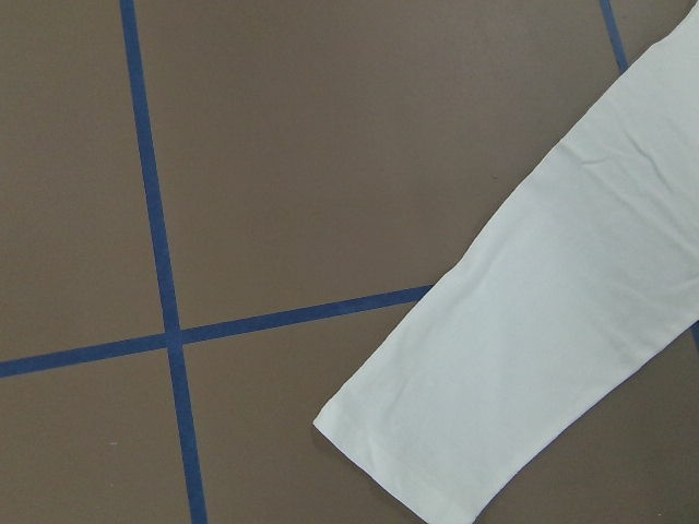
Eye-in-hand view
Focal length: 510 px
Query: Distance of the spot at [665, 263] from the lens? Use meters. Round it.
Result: The spot at [665, 263] sits 0.41 meters from the camera.
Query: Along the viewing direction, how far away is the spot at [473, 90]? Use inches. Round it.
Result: The camera is separated from the spot at [473, 90] by 16 inches.
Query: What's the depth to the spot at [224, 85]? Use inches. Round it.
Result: The spot at [224, 85] lies at roughly 15 inches from the camera.
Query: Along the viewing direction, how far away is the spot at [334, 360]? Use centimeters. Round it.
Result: The z-distance from the camera to the spot at [334, 360] is 36 centimeters.
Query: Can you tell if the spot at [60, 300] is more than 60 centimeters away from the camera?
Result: Nope.
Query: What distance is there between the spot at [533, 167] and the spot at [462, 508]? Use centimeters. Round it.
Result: A string stretched from the spot at [533, 167] to the spot at [462, 508] would measure 26 centimeters.
